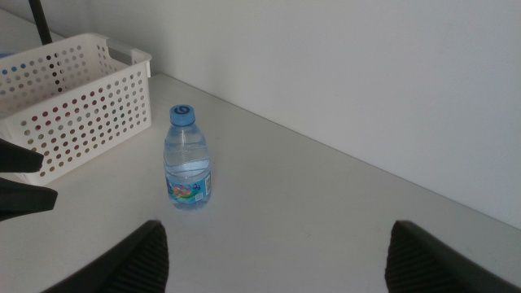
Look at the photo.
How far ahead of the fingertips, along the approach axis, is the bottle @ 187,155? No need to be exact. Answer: About 363 millimetres
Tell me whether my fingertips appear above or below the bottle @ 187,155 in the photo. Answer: Below
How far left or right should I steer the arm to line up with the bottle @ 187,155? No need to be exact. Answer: Left 107 millimetres
